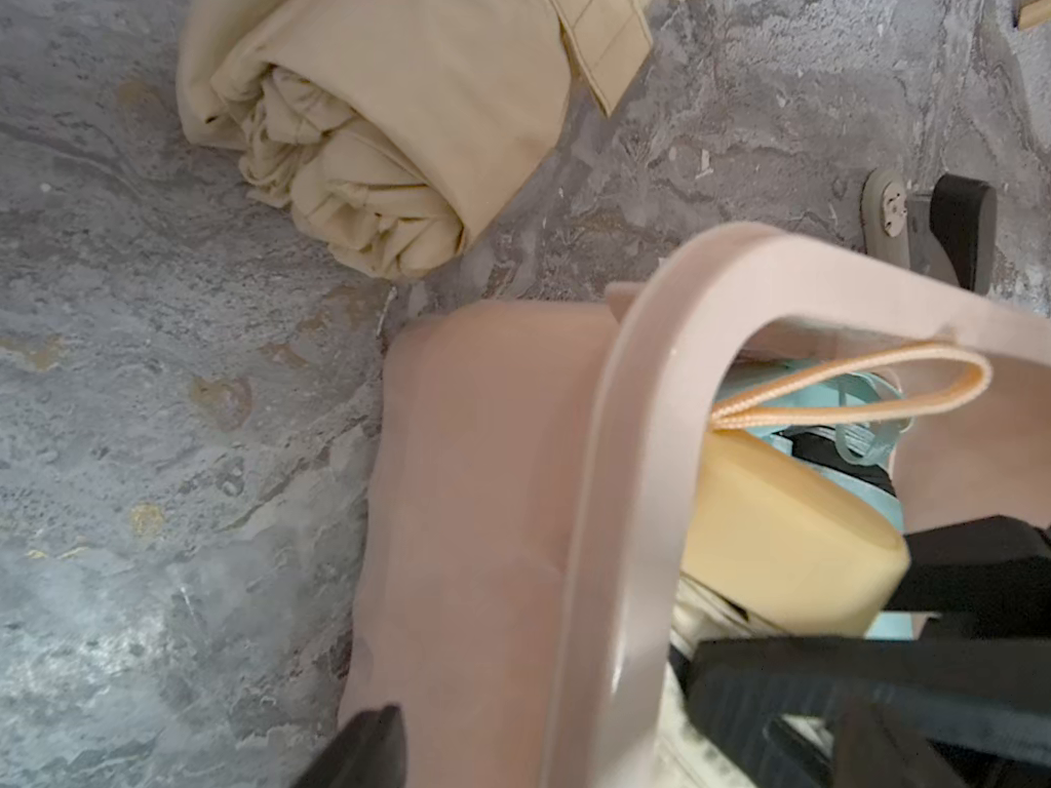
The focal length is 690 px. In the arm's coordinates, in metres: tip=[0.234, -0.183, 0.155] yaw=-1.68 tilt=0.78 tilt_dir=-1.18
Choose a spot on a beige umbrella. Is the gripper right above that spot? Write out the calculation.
Beige umbrella: pixel (442, 63)
Spot straight below the gripper: (622, 730)
Error right in the picture ≈ 0.019 m (measured in the arm's xy plane; from this camera angle, the point appears left of the landing spot)
Error up in the picture ≈ 0.101 m
Picture right, in the arm's axes = (cos(yaw), sin(yaw)) = (cos(-1.68), sin(-1.68)) = (-0.109, -0.994)
Picture up, in the arm's axes = (-sin(yaw), cos(yaw)) = (0.994, -0.109)
Move = error right * picture right + error up * picture up = 0.019 * (-0.109, -0.994) + 0.101 * (0.994, -0.109) = (0.098, -0.030) m
Goal = tip + move = (0.234, -0.183) + (0.098, -0.030) = (0.332, -0.213) m
Distance to move = sqrt(0.098^2 + (-0.030)^2) = 0.102 m
Lined up (within 0.02 m)? 0.102 >= 0.02, so no
